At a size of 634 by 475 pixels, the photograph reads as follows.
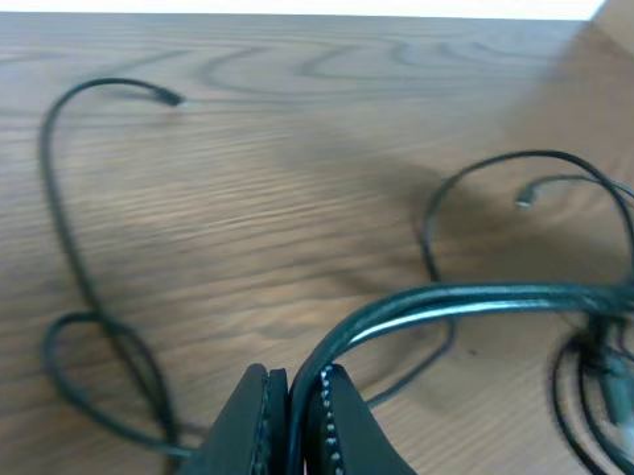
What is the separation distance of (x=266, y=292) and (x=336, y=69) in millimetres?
283

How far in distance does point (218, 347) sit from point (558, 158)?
431 mm

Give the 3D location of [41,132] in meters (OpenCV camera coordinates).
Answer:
(-0.190, -0.072, 0.284)

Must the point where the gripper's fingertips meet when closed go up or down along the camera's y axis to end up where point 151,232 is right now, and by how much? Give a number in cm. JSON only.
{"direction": "up", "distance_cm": 3.7}

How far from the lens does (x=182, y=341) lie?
234 mm

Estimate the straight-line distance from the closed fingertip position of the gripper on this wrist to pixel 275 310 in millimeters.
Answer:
170

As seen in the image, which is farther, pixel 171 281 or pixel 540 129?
pixel 540 129

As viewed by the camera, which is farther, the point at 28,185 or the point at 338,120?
the point at 338,120

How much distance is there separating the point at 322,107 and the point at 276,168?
101mm

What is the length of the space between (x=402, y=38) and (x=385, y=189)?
0.913 feet

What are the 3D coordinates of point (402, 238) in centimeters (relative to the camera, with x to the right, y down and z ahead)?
(6.5, 0.1, 33.5)

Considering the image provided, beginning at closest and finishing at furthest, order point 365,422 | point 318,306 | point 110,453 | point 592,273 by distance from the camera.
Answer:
point 365,422, point 110,453, point 318,306, point 592,273

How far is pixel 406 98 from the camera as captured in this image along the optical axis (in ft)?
1.507

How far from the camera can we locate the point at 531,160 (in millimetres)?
465

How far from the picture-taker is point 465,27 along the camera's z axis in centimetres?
62.7

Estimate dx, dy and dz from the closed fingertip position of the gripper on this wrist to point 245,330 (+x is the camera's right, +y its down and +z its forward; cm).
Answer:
(-3.7, 2.1, 15.4)

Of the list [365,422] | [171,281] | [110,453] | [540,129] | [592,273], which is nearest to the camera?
[365,422]

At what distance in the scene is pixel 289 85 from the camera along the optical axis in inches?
15.99

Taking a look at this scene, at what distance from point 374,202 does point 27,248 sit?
24.2cm

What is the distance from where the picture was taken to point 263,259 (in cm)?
28.2

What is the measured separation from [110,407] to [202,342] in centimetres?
5.5

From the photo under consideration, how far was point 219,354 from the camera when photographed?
0.775 feet

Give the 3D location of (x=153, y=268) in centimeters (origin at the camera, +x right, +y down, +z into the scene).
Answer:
(-9.8, 1.9, 25.3)

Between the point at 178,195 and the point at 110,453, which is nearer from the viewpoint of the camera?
the point at 110,453

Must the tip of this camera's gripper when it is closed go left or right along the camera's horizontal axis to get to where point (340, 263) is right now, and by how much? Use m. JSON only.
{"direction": "right", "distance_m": 0.021}

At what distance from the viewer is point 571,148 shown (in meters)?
0.510

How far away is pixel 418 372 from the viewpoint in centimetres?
27.0
